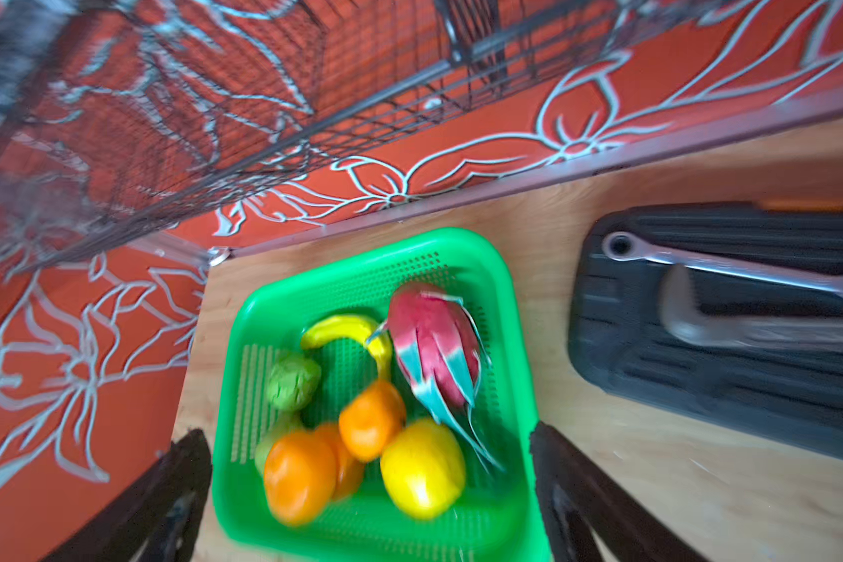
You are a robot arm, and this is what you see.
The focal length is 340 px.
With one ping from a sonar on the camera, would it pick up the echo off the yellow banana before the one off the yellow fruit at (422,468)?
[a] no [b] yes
[a]
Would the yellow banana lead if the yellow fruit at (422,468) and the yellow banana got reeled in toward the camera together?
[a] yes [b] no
[b]
